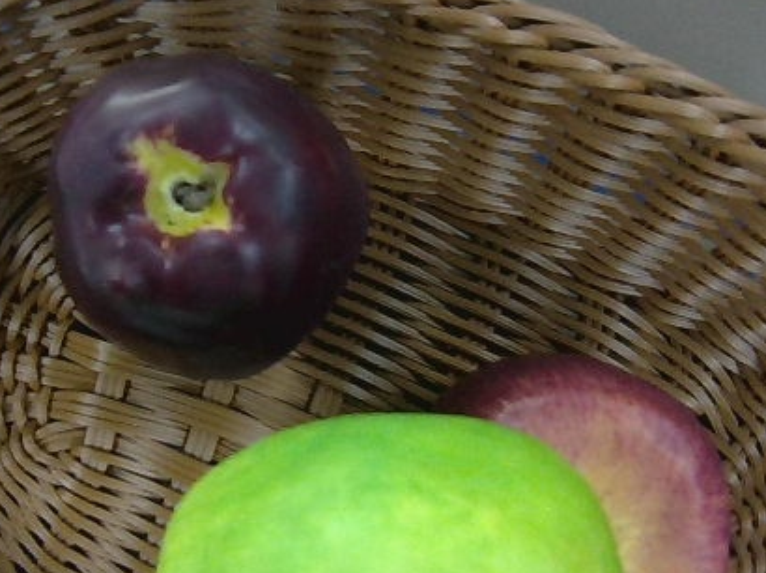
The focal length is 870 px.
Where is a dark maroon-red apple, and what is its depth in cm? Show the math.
Location: (208, 193)
Endpoints: (56, 140), (342, 282)
Apparent span = sqrt((342 - 56)**2 + (282 - 140)**2) = 319 px
Real span ~ 6.9 cm
Distance from the camera = focal length * real span / apparent span = 870 * 6.9 / 319 = 18.8 cm
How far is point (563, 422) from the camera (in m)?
0.194
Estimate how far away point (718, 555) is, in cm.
19.6
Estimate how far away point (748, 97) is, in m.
0.261
